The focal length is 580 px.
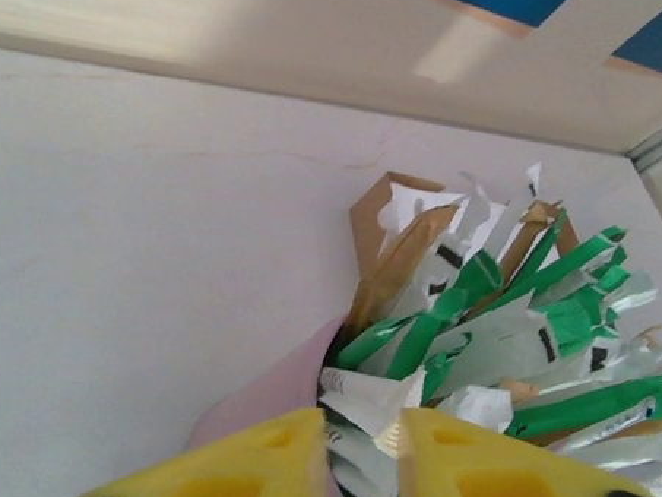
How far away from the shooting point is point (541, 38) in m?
0.54

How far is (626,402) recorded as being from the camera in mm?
196

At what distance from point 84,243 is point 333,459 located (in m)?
0.23

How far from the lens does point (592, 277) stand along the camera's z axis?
201 mm

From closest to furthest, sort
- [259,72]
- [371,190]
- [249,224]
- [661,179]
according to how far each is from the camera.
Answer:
[249,224] < [371,190] < [259,72] < [661,179]

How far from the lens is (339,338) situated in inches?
8.34

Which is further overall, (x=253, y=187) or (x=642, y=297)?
(x=253, y=187)

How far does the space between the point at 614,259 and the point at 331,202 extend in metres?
0.29

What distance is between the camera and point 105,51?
422mm

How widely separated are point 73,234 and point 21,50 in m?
0.15

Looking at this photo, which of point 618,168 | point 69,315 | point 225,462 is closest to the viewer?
point 225,462

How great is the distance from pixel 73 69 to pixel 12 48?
0.130 feet

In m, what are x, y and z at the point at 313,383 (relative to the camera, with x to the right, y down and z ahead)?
(-0.006, 0.047, 0.203)

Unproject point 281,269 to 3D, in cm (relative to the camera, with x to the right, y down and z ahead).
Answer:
(-3.5, 1.5, 41.0)

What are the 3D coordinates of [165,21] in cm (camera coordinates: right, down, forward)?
(-12.0, -16.5, 41.4)

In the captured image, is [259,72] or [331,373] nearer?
[331,373]

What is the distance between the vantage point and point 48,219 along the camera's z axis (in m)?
0.34

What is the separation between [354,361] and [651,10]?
0.54m

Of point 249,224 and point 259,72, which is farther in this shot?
point 259,72

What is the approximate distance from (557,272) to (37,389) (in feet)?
0.85

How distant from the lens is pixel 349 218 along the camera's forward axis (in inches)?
18.38

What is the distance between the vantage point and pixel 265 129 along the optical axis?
46.6 cm

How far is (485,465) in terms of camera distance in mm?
71
